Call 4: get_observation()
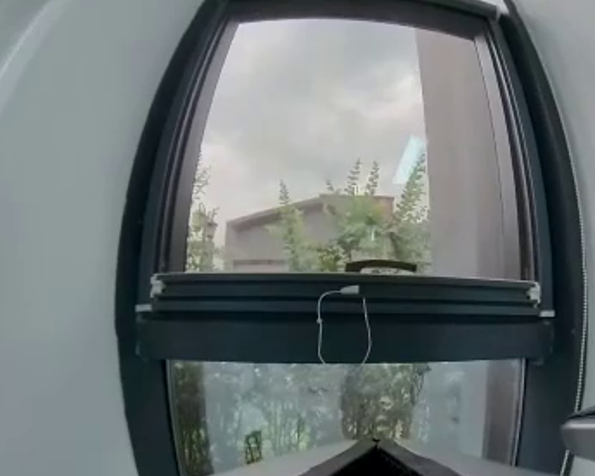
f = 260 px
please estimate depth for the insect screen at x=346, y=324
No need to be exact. 36 centimeters
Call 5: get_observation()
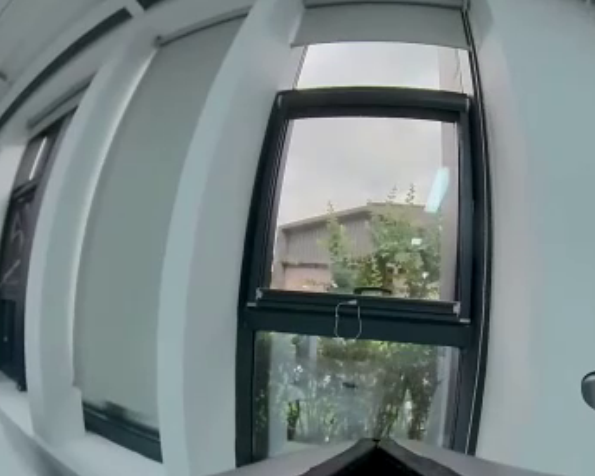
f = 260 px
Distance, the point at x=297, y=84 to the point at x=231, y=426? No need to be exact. 140 centimeters
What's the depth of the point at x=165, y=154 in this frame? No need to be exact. 108 centimeters
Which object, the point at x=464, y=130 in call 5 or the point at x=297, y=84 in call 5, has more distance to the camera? the point at x=297, y=84 in call 5
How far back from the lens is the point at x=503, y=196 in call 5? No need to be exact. 60 centimeters
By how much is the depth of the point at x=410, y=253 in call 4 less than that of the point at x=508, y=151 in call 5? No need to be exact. 14 centimeters
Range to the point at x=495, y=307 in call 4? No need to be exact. 32 centimeters
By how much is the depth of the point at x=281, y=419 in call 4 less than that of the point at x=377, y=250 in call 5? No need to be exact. 41 centimeters
